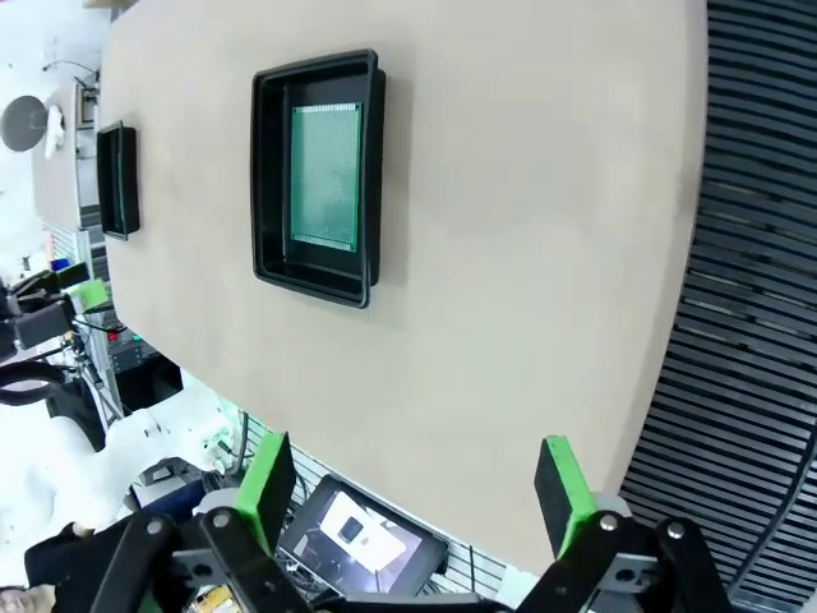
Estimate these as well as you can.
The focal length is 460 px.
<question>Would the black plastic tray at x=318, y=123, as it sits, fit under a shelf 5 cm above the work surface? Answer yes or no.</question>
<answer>Yes.</answer>
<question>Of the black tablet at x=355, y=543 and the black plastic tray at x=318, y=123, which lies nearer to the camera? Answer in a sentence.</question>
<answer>Of the black tablet at x=355, y=543 and the black plastic tray at x=318, y=123, the one in front from the camera's view is the black plastic tray.</answer>
